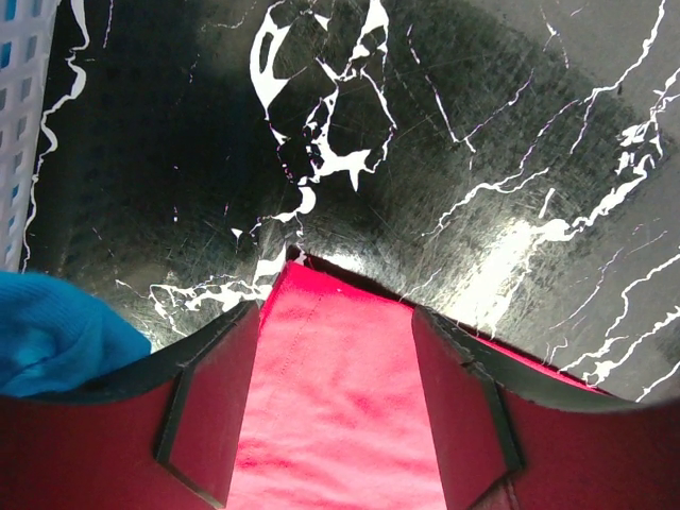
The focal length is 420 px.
Which one is more distant from the lens: pixel (x=338, y=251) or pixel (x=308, y=95)? Format: JSON

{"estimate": "pixel (x=338, y=251)"}

From the camera, how far is pixel (x=640, y=148) (m)? Format: JSON

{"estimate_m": 0.140}

What's the camera depth reading for pixel (x=351, y=359) (m)? Format: JSON

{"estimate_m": 0.179}

Checking: how far is pixel (x=205, y=247) from my camera right now (m)? Format: JSON

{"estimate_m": 0.155}

